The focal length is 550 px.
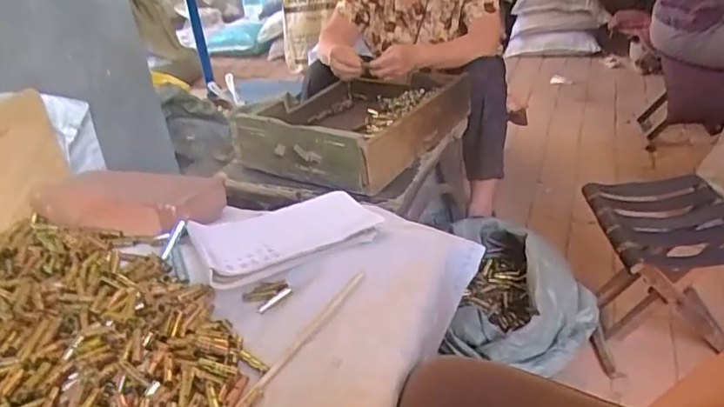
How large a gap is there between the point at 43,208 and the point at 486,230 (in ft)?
3.15

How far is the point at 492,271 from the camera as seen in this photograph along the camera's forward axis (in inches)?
49.00

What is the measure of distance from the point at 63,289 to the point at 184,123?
89.6 centimetres

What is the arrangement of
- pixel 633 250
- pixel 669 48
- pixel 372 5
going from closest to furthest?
pixel 633 250, pixel 372 5, pixel 669 48

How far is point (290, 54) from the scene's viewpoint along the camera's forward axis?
287.1 centimetres

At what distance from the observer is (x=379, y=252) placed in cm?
59.7

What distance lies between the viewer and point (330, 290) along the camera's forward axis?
56.5cm

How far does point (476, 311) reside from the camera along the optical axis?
1160 millimetres

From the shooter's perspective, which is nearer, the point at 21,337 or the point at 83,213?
the point at 21,337

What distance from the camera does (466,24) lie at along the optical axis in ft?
4.73

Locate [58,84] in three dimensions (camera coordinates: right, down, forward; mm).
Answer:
(-446, -175, 812)

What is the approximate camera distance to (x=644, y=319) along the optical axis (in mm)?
1124

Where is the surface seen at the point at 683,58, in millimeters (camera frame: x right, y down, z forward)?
(968, -436, 1660)

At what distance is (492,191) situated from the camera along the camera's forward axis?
61.94 inches

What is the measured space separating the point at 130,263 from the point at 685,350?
1076 mm

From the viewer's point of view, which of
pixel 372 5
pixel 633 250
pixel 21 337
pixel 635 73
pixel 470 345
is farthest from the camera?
pixel 635 73

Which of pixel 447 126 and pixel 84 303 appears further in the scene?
pixel 447 126

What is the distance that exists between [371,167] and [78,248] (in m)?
0.51

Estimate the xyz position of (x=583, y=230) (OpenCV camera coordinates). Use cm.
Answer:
(59.6, 7.4, 148.6)

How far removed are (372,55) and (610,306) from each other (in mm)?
922

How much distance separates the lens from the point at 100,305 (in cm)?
59.7

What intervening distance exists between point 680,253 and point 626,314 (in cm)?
19.0

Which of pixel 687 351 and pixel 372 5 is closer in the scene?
pixel 687 351
